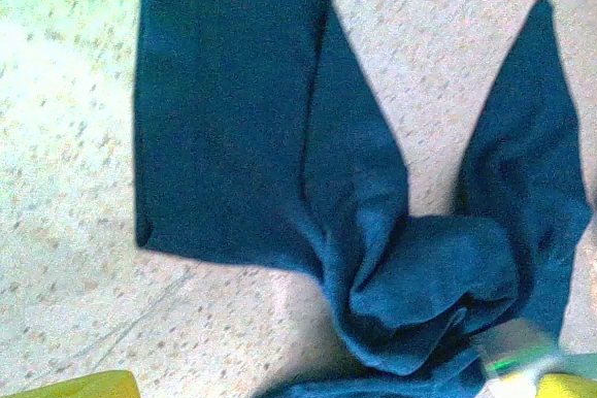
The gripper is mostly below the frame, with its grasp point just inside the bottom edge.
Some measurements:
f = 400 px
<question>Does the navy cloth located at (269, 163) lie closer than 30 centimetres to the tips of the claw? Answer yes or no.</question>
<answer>yes</answer>
